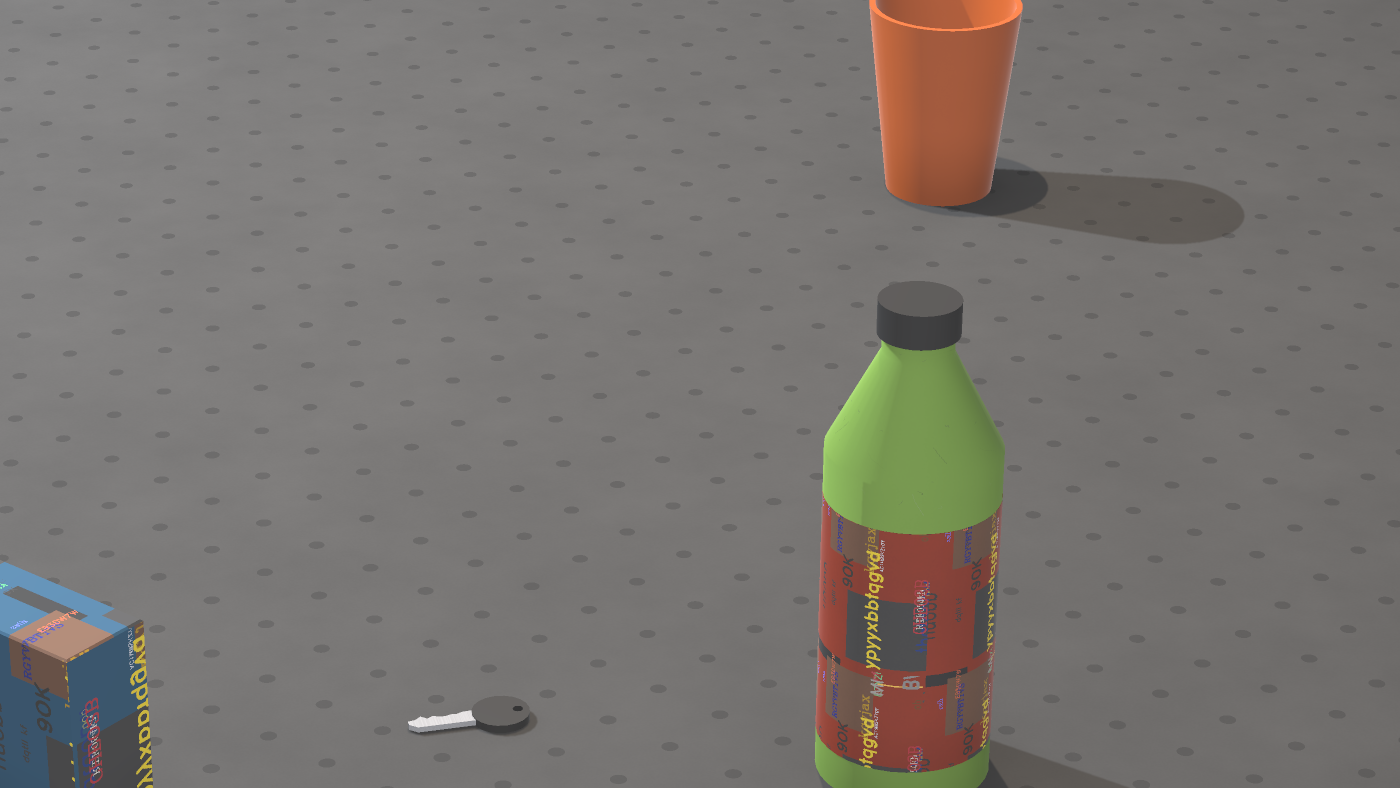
Operator: camera to the bottle seen at (x=909, y=560) distance pls
Measure in metres. No need to be exact.
Robot: Somewhere near 1.4m.
Operator: Camera-to-key seen at (x=481, y=716) range? Measure in metres. No need to be exact.
Robot: 1.5m.
Operator: Depth ordering question: the surface at (x=111, y=626) in front of the surface at (x=409, y=14) relative to the camera?
Robot: Yes
Operator: Please report the distance between the lens and the cup seen at (x=942, y=93). Measure in metres. No need to be exact.
Robot: The depth is 1.9m.
Operator: Give me the depth of the surface at (x=73, y=12). Measure in metres. No need to be exact.
Robot: That's 2.1m.
Operator: Out of the surface at (x=975, y=640) and the surface at (x=497, y=390), which one is the farther away?
Robot: The surface at (x=497, y=390) is the more distant one.
Operator: distance camera the surface at (x=1014, y=213)
Measure in metres. No need to be exact.
Robot: I'd say 1.9m.
Operator: For this image, determine the depth of the surface at (x=1197, y=83). Measure in metres. No need to be exact.
Robot: 2.1m from the camera.
